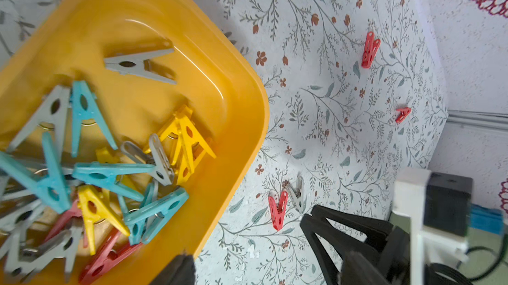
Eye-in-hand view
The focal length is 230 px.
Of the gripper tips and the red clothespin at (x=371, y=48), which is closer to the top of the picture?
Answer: the red clothespin at (x=371, y=48)
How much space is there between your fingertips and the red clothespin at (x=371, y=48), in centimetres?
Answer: 40.6
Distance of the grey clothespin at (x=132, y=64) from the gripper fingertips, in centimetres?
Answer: 18.7
